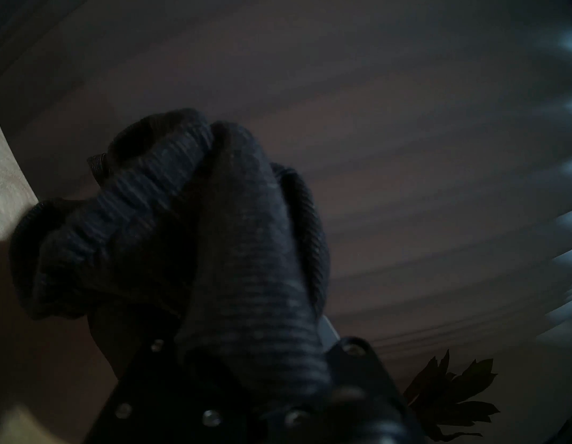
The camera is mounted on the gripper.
Input: How far away from the viewer does point <28, 340> sit? A rough figure will do. Tell me briefly.
Output: The depth is 174 mm.
Input: Range to point <367, 213>? A rough figure will do. Tell me briefly.
Output: Close to 781 mm.
Input: What is the depth separation between point <95, 376> and point <254, 95>, the farther of the two? A rough figure will do. Tell me briefly.
Output: Depth difference is 409 mm.
Input: Estimate how far from the lens point <366, 256> is. A rough figure will do. Tell me briefly.
Output: Approximately 851 mm.
